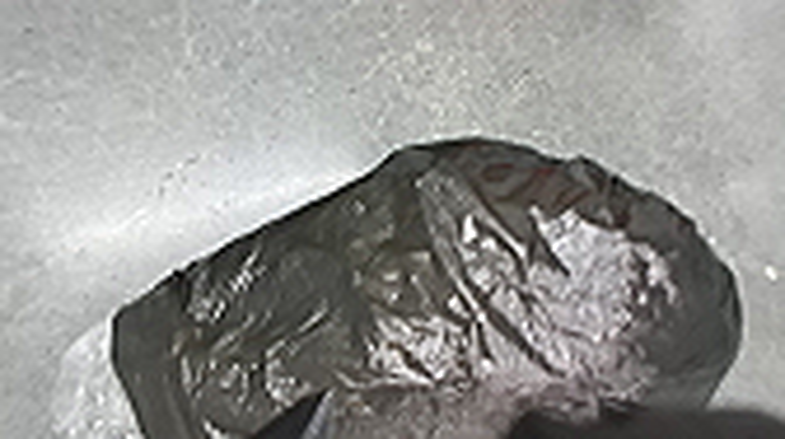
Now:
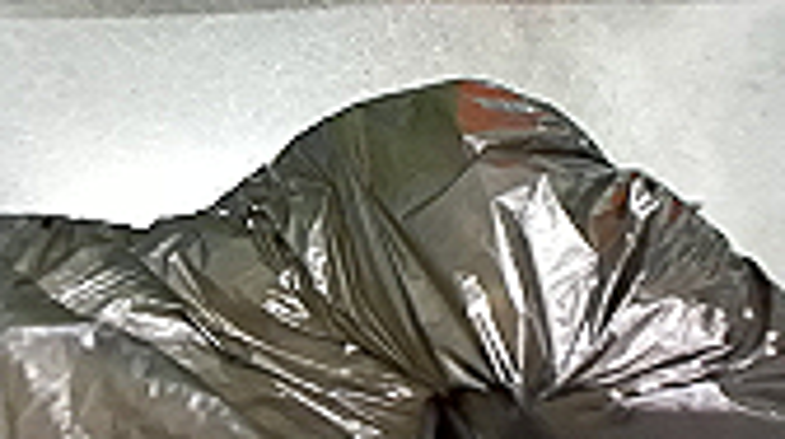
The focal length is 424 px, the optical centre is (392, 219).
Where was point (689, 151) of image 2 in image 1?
out of view
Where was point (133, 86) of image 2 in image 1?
[26, 24]
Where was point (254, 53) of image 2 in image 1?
out of view
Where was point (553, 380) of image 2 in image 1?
out of view
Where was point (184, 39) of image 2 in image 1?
out of view
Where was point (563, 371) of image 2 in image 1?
out of view
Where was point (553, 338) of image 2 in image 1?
out of view
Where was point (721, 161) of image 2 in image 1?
out of view
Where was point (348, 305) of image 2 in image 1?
out of view
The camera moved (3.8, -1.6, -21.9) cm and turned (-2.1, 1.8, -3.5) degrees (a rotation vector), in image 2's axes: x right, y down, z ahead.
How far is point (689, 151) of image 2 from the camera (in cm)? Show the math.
In image 1: out of view, so can't triangulate
Depth ≈ 103.8 cm
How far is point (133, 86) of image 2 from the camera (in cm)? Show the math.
In image 1: (26, 24)
Lens distortion: small
Corrected for the turn = (26, 24) rotated by (2.1, -1.8, 3.5) degrees = (9, -25)
Shift in x = 9 − 133 = -124 px
Pixels from centre = 9 − 392 = -383 px
Depth = (focal length × move right − pixels from centre × move ahead) ÷ shift = (424 × 3.8 − (-383) × (-21.9)) ÷ (-124) = (1611.2 − 8387.7) ÷ (-124) = -6776.5 ÷ (-124) = 54.6 cm
